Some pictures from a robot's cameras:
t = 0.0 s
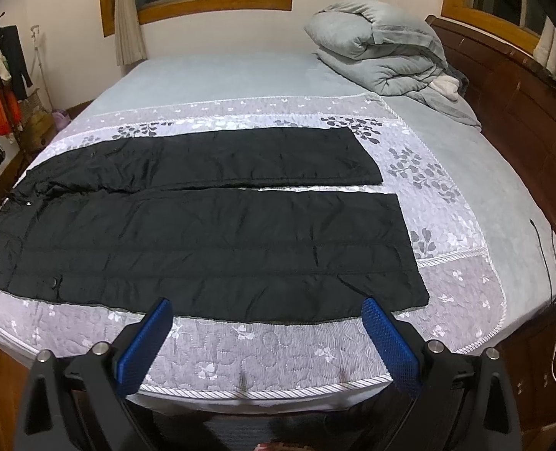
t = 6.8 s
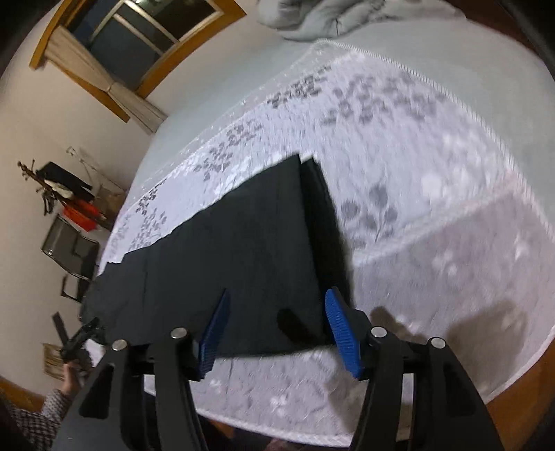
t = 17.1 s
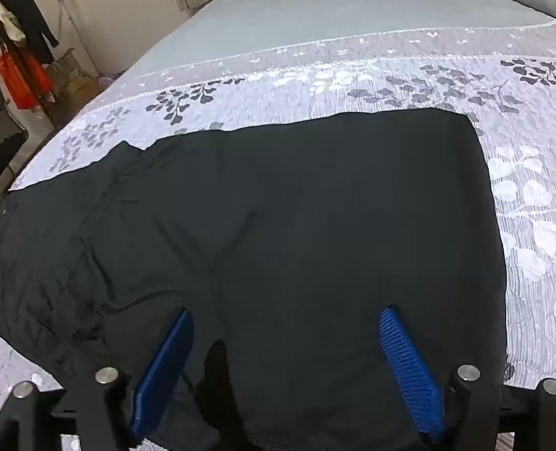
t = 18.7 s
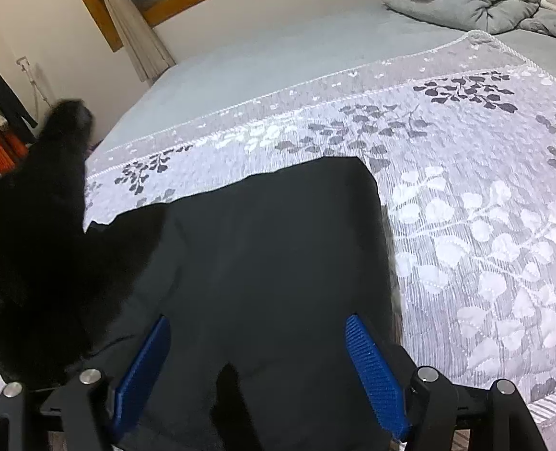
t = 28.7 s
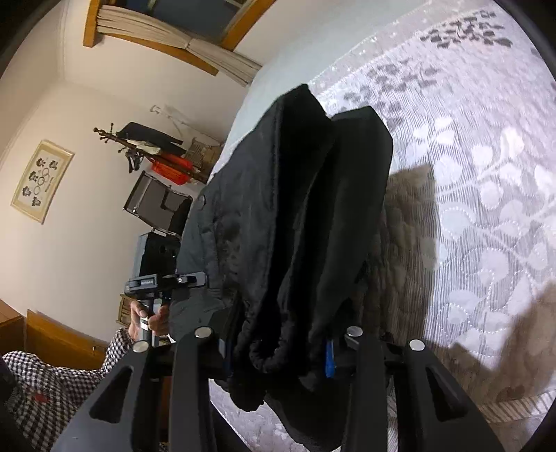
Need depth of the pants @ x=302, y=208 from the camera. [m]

About 0.101 m

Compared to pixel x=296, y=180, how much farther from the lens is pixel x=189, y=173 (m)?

About 2.064 m

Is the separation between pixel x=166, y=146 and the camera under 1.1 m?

No

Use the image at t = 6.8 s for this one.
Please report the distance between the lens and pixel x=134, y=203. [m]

About 0.760 m

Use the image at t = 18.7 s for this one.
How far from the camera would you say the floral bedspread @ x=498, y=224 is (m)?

About 0.193 m

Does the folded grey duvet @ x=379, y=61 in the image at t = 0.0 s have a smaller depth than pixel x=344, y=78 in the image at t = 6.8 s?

No

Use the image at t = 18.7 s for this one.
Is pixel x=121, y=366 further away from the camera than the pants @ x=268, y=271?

No

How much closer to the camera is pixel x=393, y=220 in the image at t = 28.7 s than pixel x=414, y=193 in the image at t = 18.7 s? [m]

0.090 m

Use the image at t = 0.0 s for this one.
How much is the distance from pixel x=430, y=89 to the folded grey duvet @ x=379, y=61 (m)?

About 0.297 m

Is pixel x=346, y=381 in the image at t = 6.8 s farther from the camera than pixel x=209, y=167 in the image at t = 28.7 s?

No

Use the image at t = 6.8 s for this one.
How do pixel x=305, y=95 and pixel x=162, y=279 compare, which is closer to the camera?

Pixel x=162, y=279

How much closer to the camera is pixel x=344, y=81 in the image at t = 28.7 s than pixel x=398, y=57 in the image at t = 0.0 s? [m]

0.442 m

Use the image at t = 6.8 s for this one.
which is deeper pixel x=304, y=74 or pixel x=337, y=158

Pixel x=304, y=74

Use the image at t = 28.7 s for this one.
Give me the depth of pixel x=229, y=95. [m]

About 2.025 m

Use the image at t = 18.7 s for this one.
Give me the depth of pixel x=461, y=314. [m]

About 0.165 m

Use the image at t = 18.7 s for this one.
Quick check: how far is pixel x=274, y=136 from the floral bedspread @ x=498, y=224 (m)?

About 0.337 m

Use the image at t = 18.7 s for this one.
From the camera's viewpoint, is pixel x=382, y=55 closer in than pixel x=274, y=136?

No

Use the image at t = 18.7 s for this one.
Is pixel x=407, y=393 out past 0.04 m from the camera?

Yes

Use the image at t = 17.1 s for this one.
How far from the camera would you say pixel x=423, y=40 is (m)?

About 0.448 m

